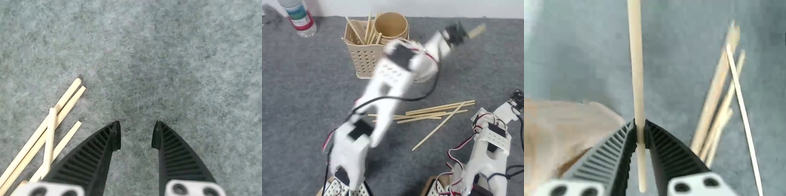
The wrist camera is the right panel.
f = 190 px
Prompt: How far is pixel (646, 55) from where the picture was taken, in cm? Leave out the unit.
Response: 25.8

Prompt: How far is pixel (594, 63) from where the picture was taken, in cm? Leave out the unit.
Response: 27.1

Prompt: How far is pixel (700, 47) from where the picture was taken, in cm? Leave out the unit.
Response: 24.8

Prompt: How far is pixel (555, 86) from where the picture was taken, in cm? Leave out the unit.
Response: 28.3

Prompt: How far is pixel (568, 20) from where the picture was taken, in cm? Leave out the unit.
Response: 27.2

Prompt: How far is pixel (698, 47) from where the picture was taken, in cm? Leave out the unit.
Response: 24.9

